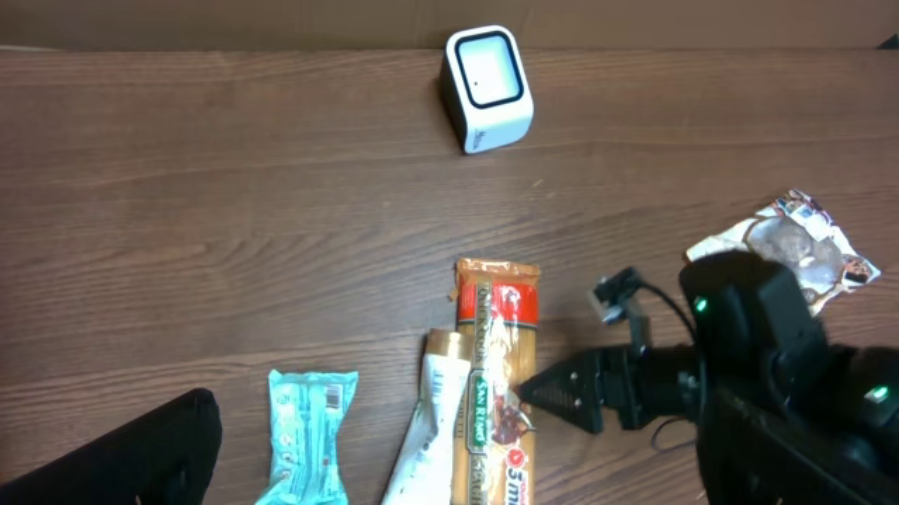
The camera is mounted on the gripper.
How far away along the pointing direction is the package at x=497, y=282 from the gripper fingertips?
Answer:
0.372 meters.
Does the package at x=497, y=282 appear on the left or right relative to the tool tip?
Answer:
Right.
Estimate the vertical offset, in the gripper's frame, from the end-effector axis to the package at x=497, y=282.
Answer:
Down by 0.180 meters.
